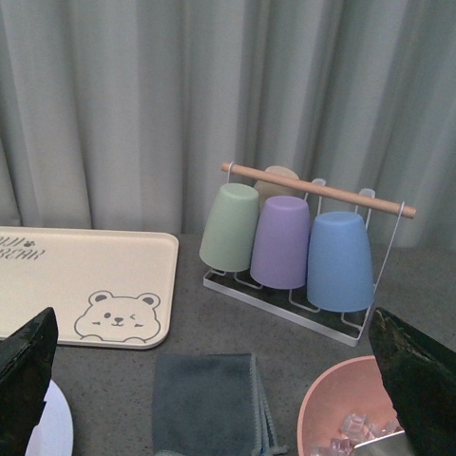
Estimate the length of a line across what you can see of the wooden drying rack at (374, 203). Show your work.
True size ≈ 25.9 cm
Opposite edges: (222, 165), (415, 213)
Size in the image = √((415 - 222)² + (213 - 165)²) = 199 px
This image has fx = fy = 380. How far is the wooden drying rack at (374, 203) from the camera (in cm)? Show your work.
Depth = focal length · true size / size in the image = 380 · 25.9 / 199 = 49.5 cm
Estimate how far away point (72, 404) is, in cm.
40.8
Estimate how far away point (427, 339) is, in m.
0.085
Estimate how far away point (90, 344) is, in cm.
47.7
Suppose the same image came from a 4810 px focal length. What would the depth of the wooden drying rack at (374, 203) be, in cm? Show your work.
Depth = focal length · true size / size in the image = 4810 · 25.9 / 199 = 626.0 cm
